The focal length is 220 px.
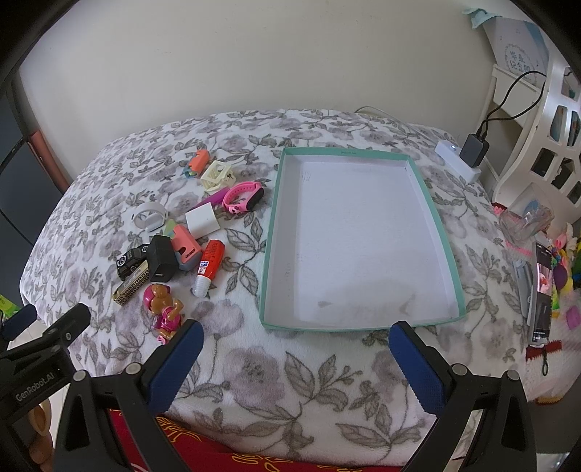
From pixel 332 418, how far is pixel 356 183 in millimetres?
329

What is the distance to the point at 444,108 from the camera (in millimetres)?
415

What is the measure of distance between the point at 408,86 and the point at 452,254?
48.6 cm

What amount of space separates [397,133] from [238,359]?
551 mm

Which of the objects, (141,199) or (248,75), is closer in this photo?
(141,199)

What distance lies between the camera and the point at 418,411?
0.170 metres

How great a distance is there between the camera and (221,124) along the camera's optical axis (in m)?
0.498

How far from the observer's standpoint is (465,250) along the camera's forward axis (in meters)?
0.267

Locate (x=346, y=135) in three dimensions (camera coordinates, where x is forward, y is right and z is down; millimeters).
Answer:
(424, 112, -261)

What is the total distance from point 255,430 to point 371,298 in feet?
0.636

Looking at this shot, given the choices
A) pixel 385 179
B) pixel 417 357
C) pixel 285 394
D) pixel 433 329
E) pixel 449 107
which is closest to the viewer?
pixel 417 357

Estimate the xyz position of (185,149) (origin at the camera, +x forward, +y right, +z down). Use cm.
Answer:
(44.7, -26.3, -25.7)

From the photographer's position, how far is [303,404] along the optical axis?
189 mm

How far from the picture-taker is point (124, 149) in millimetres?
531

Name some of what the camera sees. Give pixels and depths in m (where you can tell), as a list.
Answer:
- white shelf (537,153)
- black adapter (468,154): 0.318 m
- pink wristband (242,198): 0.341 m
- red glue stick (208,267): 0.258 m
- white cube (202,220): 0.289 m
- black charger (162,258): 0.245 m

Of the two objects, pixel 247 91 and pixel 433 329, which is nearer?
pixel 433 329

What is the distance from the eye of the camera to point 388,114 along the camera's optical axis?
48.2 cm

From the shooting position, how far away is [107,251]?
0.307 meters
